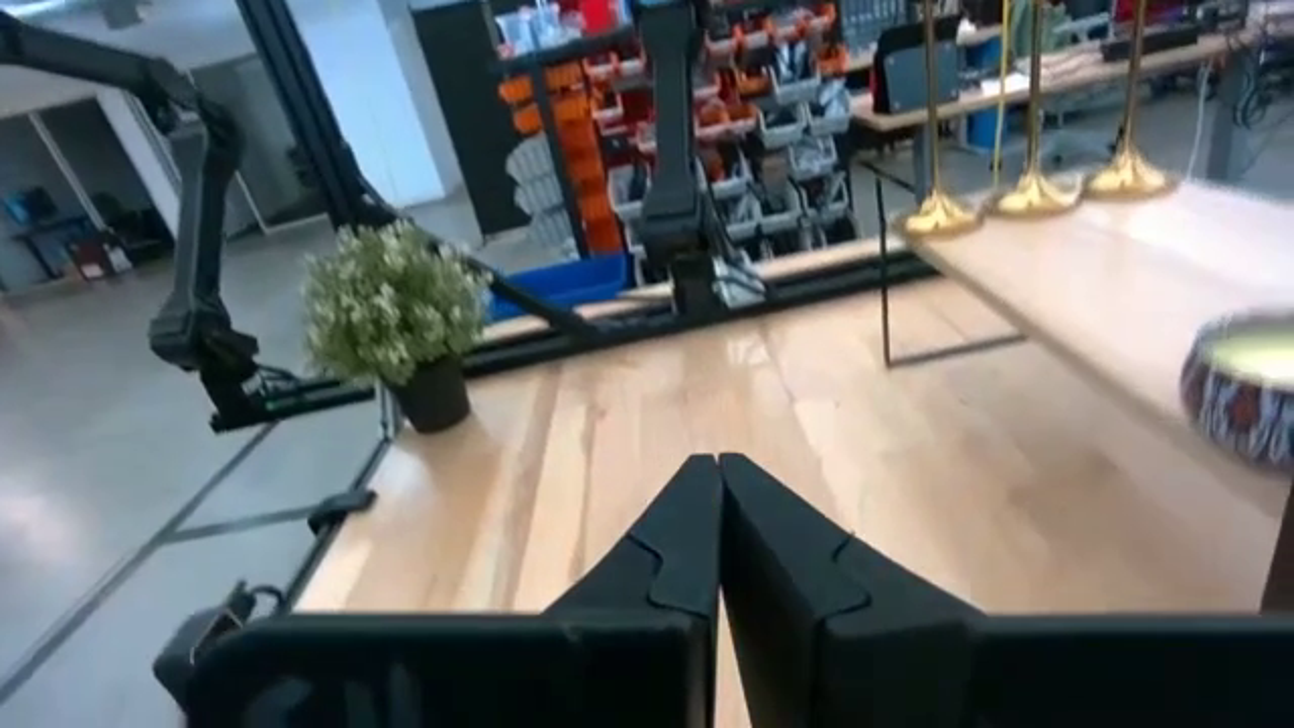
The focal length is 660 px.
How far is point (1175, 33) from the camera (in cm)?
220.2
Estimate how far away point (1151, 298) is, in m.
0.34
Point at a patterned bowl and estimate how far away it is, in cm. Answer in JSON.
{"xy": [1238, 373], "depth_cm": 21.6}
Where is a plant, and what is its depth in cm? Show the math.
Location: (397, 302)
Opposite edges: (305, 297), (485, 308)
Size in pixels = √((485 - 305)² + (308 - 297)²) = 180 px
Actual size ≈ 16.8 cm
Distance from the camera = focal length × actual size / size in pixels = 660 × 16.8 / 180 = 61.6 cm
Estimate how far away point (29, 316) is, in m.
5.19
